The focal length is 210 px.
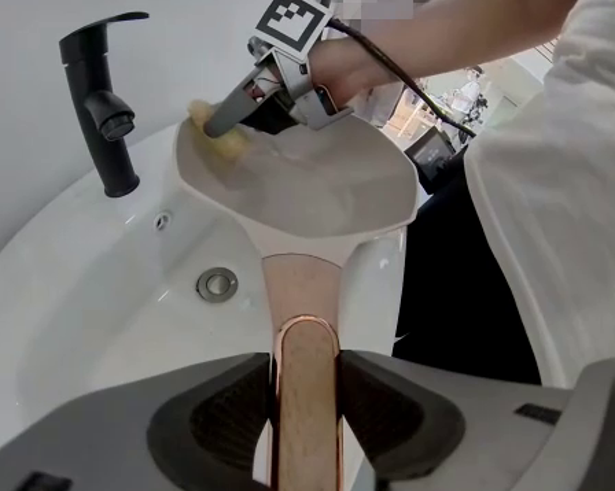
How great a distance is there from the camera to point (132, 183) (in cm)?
20.0

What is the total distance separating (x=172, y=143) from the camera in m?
0.265

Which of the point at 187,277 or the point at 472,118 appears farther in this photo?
the point at 472,118

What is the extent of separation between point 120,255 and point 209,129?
0.179m

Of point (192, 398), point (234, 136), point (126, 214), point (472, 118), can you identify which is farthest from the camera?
point (472, 118)

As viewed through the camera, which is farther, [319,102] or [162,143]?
[162,143]

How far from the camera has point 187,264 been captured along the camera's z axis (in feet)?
0.943

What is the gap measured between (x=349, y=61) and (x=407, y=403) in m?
0.281

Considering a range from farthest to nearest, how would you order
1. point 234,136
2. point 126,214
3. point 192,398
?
1. point 234,136
2. point 126,214
3. point 192,398

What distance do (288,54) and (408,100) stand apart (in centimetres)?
351.8

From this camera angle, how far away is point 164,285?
0.256 m

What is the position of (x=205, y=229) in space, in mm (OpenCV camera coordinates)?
(-161, -25, 306)

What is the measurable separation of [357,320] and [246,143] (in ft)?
0.863

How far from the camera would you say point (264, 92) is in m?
0.194

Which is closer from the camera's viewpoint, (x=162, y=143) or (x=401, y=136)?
(x=162, y=143)

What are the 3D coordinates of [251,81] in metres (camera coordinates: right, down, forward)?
(-0.058, -0.175, 0.181)

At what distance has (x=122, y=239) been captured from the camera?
0.585 ft

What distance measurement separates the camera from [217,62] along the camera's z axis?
0.297 metres

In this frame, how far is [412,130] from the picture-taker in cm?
275.2

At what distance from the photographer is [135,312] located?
0.710 feet

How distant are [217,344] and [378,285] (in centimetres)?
21.1

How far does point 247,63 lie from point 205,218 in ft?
1.211

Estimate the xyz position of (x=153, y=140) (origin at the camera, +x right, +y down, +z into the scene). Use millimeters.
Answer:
(-241, -165, 257)
